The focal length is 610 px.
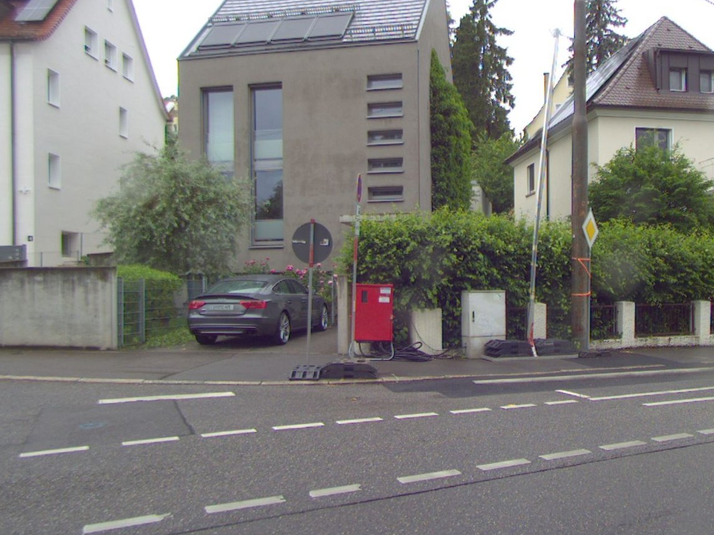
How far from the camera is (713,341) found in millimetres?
13772

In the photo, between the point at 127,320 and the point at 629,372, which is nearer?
the point at 629,372

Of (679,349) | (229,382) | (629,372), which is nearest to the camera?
(229,382)

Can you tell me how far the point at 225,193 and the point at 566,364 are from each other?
9.95 metres

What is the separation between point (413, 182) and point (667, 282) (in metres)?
7.85

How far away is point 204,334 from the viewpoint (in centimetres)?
1286

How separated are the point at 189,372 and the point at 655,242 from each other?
34.0 ft

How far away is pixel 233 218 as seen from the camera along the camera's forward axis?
16363 millimetres

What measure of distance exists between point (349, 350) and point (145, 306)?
21.9 ft

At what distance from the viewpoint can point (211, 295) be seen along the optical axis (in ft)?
39.9

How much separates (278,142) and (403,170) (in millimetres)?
4089

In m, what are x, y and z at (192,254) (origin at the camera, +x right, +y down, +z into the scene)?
(-4.62, -0.33, 18.23)

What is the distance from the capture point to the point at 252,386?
825cm

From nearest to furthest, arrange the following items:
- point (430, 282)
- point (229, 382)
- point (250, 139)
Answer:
point (229, 382) → point (430, 282) → point (250, 139)

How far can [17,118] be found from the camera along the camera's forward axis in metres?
23.6

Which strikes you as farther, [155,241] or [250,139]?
[250,139]

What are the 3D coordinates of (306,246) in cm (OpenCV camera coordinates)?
(-73, -29, 912)

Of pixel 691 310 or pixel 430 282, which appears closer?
pixel 430 282

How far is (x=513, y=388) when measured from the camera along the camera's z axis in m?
8.02

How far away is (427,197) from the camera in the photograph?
2050cm

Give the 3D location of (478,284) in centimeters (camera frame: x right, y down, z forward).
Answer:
(232, 31, 1149)

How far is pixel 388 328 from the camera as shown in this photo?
10910 mm

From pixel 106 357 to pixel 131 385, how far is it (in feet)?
8.52
